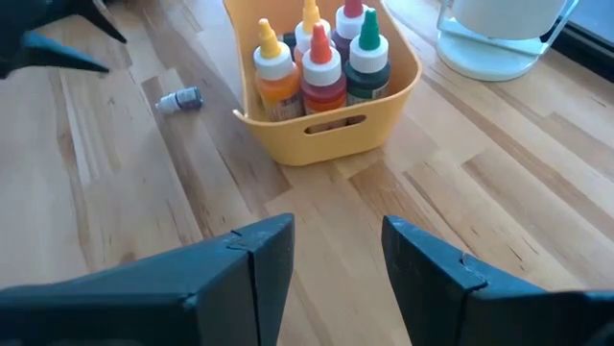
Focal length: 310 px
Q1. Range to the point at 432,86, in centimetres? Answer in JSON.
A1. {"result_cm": 32.7}

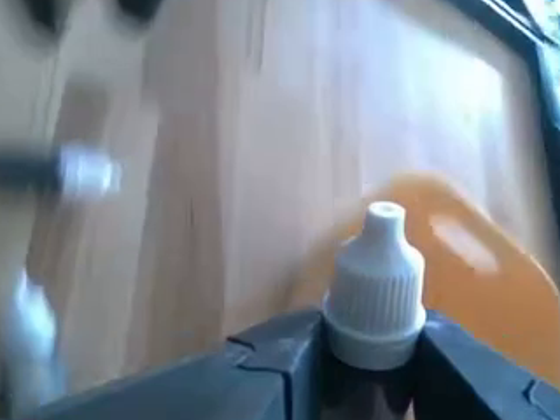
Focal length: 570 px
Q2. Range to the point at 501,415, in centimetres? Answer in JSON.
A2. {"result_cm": 6.3}

